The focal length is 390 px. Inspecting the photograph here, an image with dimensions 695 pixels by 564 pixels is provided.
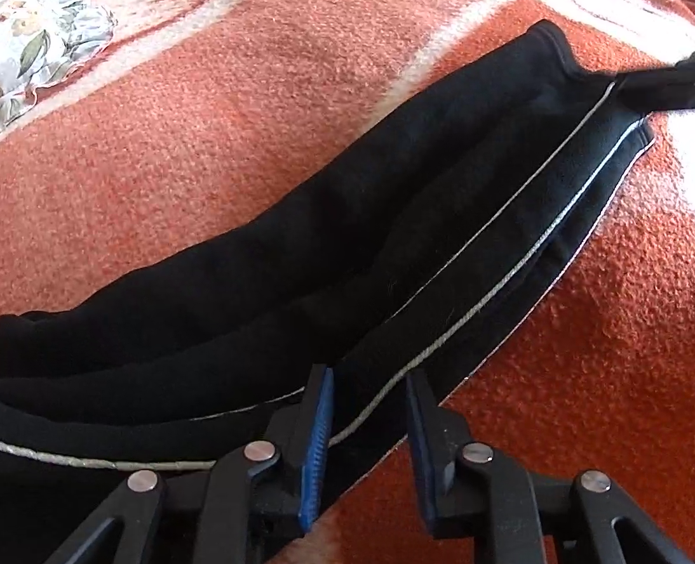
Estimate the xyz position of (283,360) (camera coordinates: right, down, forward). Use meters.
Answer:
(-0.023, 0.028, 0.137)

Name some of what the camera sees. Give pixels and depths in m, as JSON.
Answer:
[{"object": "orange-and-white blanket", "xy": [219, 115], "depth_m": 0.210}, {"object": "black pants", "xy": [309, 254], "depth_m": 0.160}]

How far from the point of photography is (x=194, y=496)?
0.223 feet

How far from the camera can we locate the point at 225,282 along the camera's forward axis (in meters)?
0.149

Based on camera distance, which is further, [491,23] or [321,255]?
[491,23]

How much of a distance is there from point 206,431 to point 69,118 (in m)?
0.236

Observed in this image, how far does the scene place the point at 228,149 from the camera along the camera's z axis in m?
0.200

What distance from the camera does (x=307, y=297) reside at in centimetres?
15.0

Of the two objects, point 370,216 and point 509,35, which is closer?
point 370,216

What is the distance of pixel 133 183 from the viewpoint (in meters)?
0.188

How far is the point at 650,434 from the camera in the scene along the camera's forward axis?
0.394 feet

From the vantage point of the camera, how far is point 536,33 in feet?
0.577

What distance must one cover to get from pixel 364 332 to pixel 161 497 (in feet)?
0.306

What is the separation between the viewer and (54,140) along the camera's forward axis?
0.197 metres

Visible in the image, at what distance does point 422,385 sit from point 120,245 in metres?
0.160

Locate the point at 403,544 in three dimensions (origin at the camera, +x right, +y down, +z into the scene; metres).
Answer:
(0.021, 0.103, 0.127)

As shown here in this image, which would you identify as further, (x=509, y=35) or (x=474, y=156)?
(x=509, y=35)

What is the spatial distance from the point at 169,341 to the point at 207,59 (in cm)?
20.8
